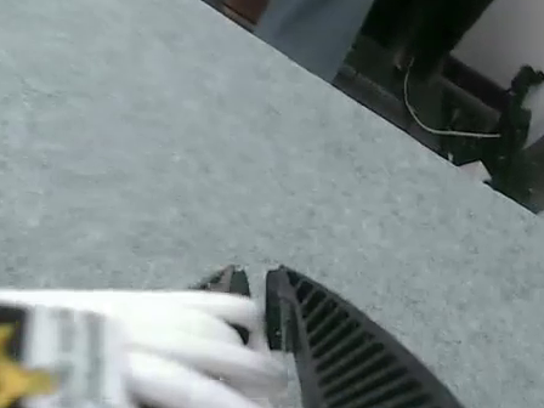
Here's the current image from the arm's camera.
depth of the spot at pixel 86,103
A) 40 centimetres
B) 18 centimetres
C) 9 centimetres
Answer:
A
which of the spot at pixel 131,56 and the spot at pixel 515,86 does the camera see from farther away
A) the spot at pixel 515,86
B) the spot at pixel 131,56
Answer:
A
Does the spot at pixel 385,62 appear closer to the camera than the spot at pixel 83,163 in this picture?
A) No
B) Yes
Answer:
A
The spot at pixel 406,33 is how far from the spot at pixel 515,86?
A) 35 centimetres
B) 17 centimetres
Answer:
A
